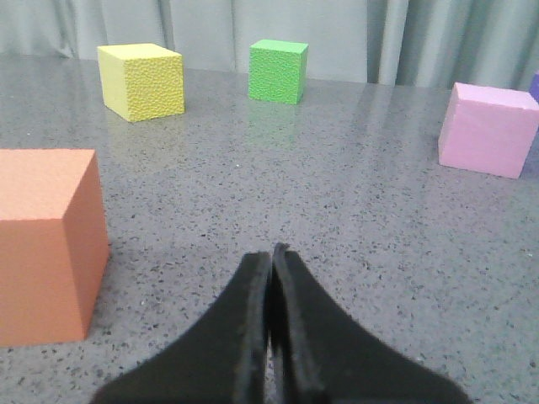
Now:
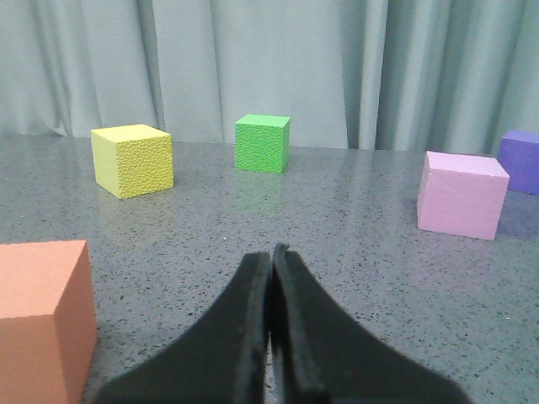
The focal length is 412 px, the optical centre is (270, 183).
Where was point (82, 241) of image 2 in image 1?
[91, 151]
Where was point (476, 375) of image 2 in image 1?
[496, 308]
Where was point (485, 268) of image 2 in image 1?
[508, 205]
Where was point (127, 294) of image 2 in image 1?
[139, 213]
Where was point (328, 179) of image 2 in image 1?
[345, 112]
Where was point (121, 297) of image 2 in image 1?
[133, 216]
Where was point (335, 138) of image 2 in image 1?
[354, 71]
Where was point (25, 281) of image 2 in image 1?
[31, 186]
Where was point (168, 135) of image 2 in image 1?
[179, 56]
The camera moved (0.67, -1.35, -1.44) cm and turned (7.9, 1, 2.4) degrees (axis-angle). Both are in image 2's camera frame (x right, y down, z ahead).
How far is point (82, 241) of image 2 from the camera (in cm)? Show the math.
Match in image 1: (91, 151)
Lens distortion: small
With the camera's turn undone = (91, 151) rotated by (-7.9, -1, -2.4) degrees = (82, 216)
Shift in y = 216 - 241 = -25 px
Pixels from centre = 216 - 183 = 33 px
Depth = (focal length * move down - pixels from centre * move ahead) / shift = (412 * (-1.35) - 33 * (-1.44)) / (-25) = (-556.2 - (-47.52)) / (-25) = -508.68 / (-25) = 20.3 cm
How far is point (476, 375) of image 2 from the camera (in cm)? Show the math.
Match in image 1: (496, 308)
Lens distortion: small
With the camera's turn undone = (496, 308) rotated by (-7.9, -1, -2.4) degrees = (505, 361)
Shift in x = 505 - 476 = 29 px
Pixels from centre = 505 - 270 = 235 px
Depth = (focal length * move right - pixels from centre * move ahead) / shift = (412 * 0.67 - 235 * (-1.44)) / 29 = (276.04 - (-338.4)) / 29 = 614.44 / 29 = 21.2 cm
